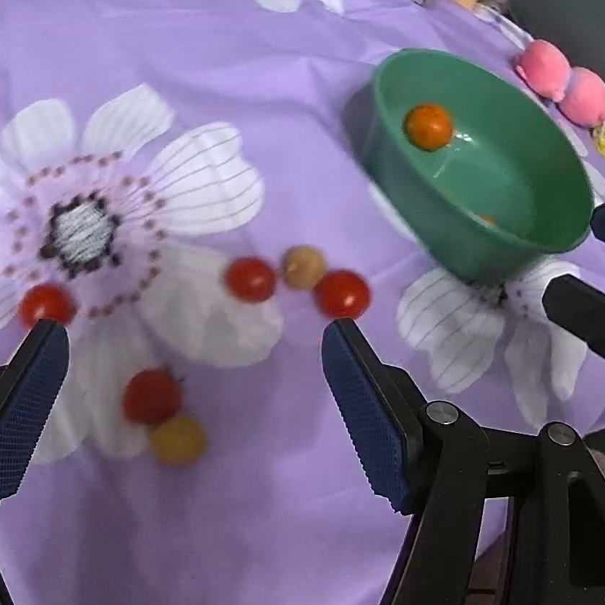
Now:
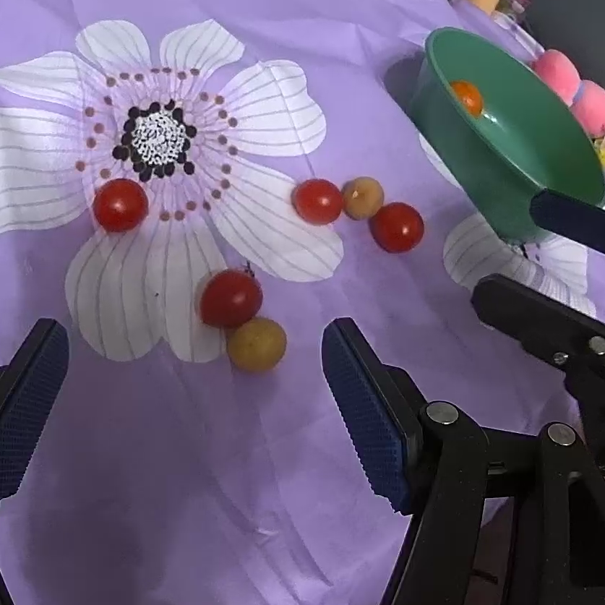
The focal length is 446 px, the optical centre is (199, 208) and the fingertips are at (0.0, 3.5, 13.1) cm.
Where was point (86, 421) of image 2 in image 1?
[19, 516]
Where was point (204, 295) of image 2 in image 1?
[127, 394]
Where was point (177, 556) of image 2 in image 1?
out of view
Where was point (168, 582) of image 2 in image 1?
out of view
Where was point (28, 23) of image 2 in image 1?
out of view
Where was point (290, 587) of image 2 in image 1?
out of view
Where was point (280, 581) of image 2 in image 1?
out of view
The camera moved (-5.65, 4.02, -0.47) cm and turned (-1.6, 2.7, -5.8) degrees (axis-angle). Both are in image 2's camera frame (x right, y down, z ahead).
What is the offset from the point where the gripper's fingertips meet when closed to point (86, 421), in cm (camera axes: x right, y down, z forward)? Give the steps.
Match in image 1: (19, 516)
Lens distortion: too large to triangulate
Depth by eye ≈ 15.5 cm
Right of the camera ≈ -4.4 cm
Down from the camera ≈ 8.3 cm
Offset = (right, down, depth) - fingertips = (-4.4, 8.3, 15.5) - (0.0, 3.5, 13.1) = (-4.4, 4.8, 2.4) cm
Between the fingers? no
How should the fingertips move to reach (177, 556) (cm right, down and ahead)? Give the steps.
Match in image 1: out of view, so can't triangulate
Depth by eye ≈ 12.4 cm
Right of the camera ≈ -0.8 cm
Down from the camera ≈ 12.5 cm
Offset = (right, down, depth) - fingertips = (-0.8, 12.5, 12.4) - (0.0, 3.5, 13.1) = (-0.8, 9.0, -0.7) cm
Between the fingers? no
